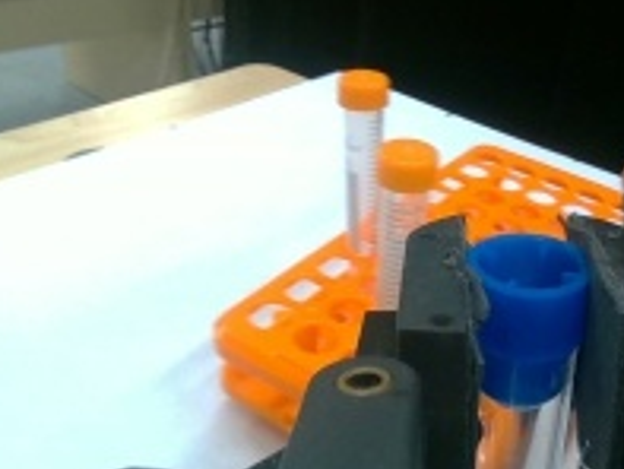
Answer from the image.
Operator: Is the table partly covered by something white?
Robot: Yes, it is.
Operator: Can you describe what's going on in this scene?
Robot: A dark gripper in the foreground holds a clear tube with a blue top. Behind it, two clear tubes with orange caps stand in an orange rack on a white surface. A light wooden table edge and a dark backdrop are visible farther back.
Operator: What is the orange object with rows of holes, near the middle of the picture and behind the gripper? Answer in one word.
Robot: Rack
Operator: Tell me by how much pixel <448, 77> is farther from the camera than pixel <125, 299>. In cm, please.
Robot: 93.0cm
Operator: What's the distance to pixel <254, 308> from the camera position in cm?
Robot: 28.7cm
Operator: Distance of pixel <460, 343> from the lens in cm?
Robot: 7.8cm
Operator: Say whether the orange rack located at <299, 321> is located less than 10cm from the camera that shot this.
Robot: no
